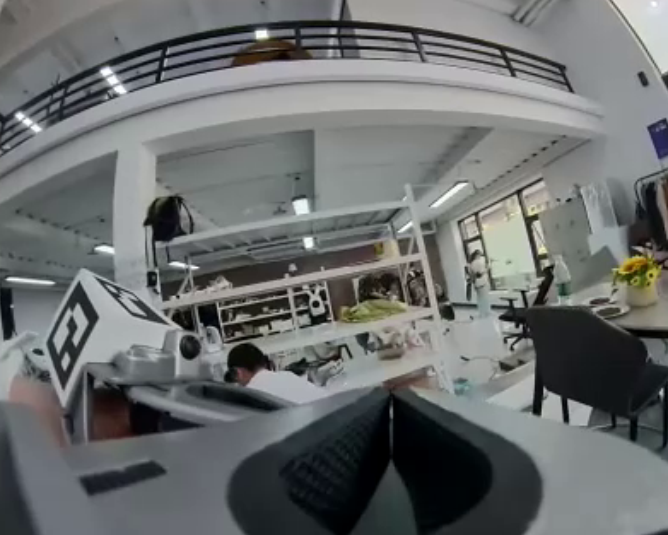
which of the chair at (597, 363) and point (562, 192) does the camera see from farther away Point (562, 192)
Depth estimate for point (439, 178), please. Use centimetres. 389.3 centimetres
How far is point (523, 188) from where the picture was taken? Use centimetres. 430.6 centimetres
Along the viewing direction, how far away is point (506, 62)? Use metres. 2.285 metres
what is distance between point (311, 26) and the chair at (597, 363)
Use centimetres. 344.3 centimetres
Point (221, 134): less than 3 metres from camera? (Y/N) Y
